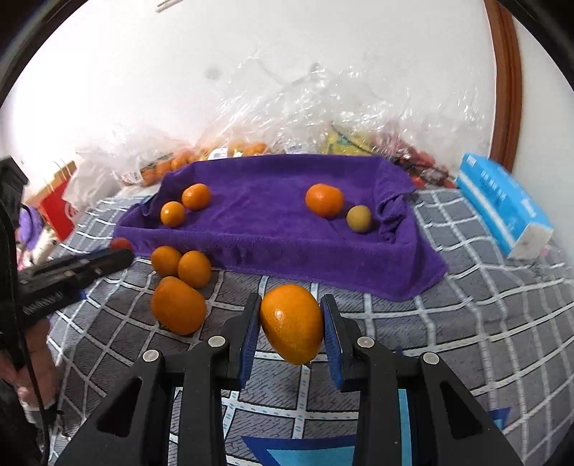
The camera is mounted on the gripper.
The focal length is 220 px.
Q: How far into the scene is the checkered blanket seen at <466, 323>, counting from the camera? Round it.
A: 11 centimetres.
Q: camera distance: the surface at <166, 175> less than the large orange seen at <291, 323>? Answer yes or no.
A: No.
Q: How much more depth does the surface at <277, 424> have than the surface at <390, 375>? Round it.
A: 4 centimetres.
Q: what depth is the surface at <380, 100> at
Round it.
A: 28 centimetres.
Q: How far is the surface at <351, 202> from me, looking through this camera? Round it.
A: 26 centimetres.
